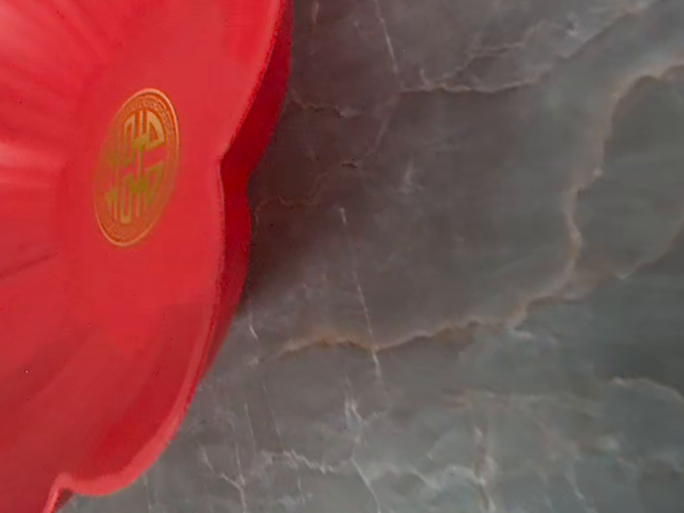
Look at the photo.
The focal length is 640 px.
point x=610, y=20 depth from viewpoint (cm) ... 13.8
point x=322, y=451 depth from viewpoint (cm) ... 16.8
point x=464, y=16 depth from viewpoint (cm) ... 15.9
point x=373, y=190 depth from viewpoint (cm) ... 16.9
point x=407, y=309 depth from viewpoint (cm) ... 15.8
